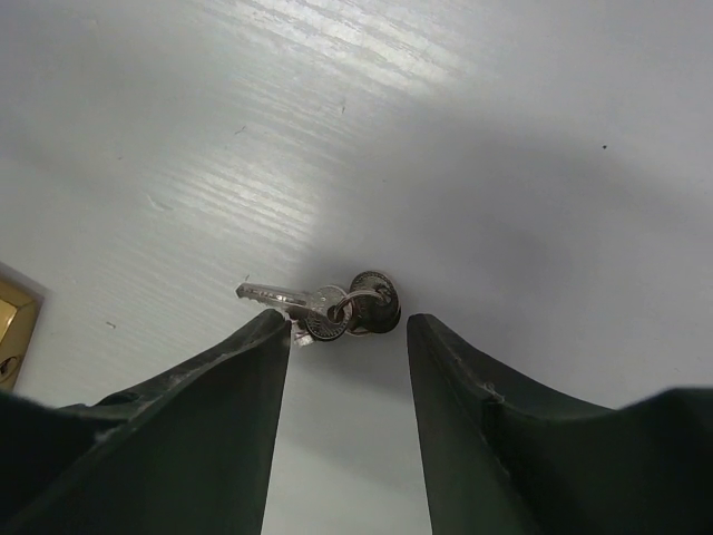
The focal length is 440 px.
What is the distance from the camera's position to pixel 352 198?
5.87 inches

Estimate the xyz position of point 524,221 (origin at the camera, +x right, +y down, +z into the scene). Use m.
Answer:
(0.057, -0.014, 0.145)

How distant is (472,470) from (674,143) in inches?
4.80

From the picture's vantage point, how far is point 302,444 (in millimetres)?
183

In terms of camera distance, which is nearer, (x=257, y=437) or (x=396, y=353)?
(x=257, y=437)

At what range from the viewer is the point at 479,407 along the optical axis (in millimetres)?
69

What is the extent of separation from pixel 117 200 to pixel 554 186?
0.500ft

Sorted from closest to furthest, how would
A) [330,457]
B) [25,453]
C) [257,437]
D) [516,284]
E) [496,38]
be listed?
1. [25,453]
2. [257,437]
3. [496,38]
4. [516,284]
5. [330,457]

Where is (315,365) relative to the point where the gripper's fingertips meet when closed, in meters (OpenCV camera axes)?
(-0.012, 0.021, 0.021)

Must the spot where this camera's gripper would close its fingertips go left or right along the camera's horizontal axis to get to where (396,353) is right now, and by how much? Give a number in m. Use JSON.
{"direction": "right", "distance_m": 0.018}

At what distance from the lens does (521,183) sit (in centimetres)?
14.1

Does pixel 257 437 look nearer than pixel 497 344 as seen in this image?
Yes

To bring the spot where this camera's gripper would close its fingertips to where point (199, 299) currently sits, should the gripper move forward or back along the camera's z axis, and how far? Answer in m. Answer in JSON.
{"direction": "forward", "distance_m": 0.019}

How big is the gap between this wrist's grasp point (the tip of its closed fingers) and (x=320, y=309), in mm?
11

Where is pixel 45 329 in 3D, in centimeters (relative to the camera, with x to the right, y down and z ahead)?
(-12.9, 2.7, 18.1)

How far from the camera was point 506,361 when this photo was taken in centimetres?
16.1

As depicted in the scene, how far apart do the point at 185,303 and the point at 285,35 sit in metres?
0.103

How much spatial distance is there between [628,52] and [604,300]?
3.07 inches

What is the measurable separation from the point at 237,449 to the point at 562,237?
0.118m

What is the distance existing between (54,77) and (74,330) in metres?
0.097

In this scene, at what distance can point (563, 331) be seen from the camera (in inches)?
6.10

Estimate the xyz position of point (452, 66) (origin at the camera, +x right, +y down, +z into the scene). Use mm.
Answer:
(30, -60, 133)

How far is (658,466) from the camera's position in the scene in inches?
1.33

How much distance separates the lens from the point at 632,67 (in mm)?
127

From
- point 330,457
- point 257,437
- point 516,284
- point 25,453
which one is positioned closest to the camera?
point 25,453

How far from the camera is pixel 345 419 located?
0.177 metres
